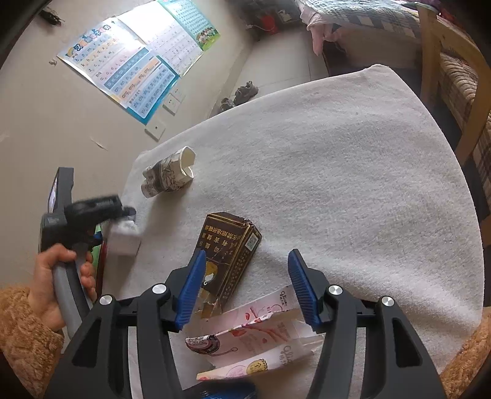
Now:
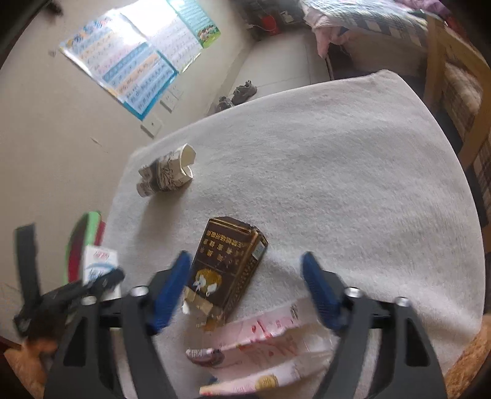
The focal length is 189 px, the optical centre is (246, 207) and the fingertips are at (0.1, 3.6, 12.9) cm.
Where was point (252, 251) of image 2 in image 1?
[245, 242]
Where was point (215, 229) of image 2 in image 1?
[213, 223]
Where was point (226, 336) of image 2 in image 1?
[223, 324]
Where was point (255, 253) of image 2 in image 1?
[249, 244]
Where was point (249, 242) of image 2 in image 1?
[243, 235]
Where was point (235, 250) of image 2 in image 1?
[230, 242]
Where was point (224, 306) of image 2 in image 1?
[219, 294]
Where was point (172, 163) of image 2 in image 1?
[173, 165]
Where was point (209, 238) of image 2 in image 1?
[207, 232]
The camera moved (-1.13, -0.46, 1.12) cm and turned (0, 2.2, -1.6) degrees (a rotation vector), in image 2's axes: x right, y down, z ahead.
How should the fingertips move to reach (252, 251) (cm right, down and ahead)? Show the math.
Same point in image 1: (245, 242)
Lens distortion: small
Corrected for the turn = (245, 242) rotated by (0, -2.2, 1.6) degrees = (237, 242)
Disparity in x = 237 - 252 = -15 px
Pixels from centre = 237 - 246 = -9 px
Depth = (focal length * move right - pixels from centre * move ahead) / disparity = (189 * (-1.13) - (-9) * 1.12) / (-15) = (-213.57 - (-10.08)) / (-15) = -203.49 / (-15) = 13.6 cm
Right of the camera = (x - centre x) * depth / focal length = (252 - 246) * 13.6 / 189 = 0.4 cm
Down from the camera = (y - centre y) * depth / focal length = (251 - 207) * 13.6 / 189 = 3.2 cm
From the fingertips = (right, down, depth) - fingertips = (0.4, 3.2, 13.6) - (0.1, 3.6, 12.9) = (0.3, -0.4, 0.7) cm
Between the fingers? maybe
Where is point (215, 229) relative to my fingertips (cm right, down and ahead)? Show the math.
Same point in image 1: (213, 223)
Lens distortion: too large to triangulate
Depth by eye: about 15.2 cm
Right of the camera = (x - centre x) * depth / focal length = (215 - 246) * 15.2 / 189 = -2.5 cm
Down from the camera = (y - centre y) * depth / focal length = (229 - 207) * 15.2 / 189 = 1.8 cm
From the fingertips = (right, down, depth) - fingertips = (-2.5, 1.8, 15.2) - (0.1, 3.6, 12.9) = (-2.6, -1.8, 2.3) cm
Between the fingers? no
